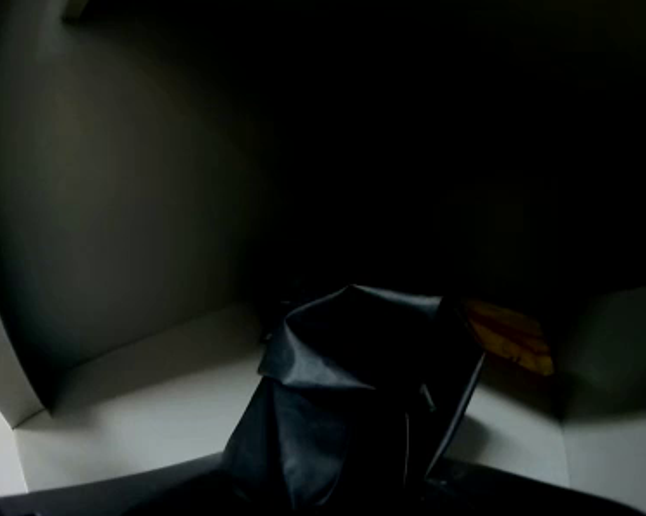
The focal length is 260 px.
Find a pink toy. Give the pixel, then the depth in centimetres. I can't tell, because I don't see any pink toy.
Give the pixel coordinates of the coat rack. I can't tell, because I don't see any coat rack.
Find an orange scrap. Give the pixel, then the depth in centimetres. column 511, row 336, 21.9cm
